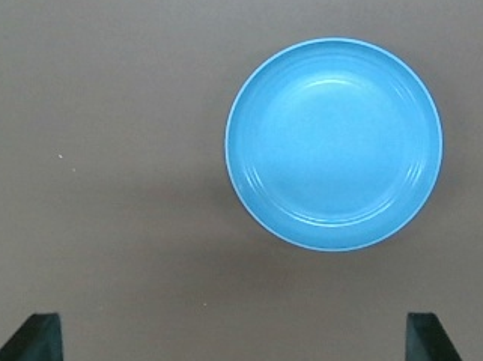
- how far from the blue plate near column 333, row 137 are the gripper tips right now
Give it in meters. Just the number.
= 0.392
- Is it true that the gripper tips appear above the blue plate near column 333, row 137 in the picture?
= no
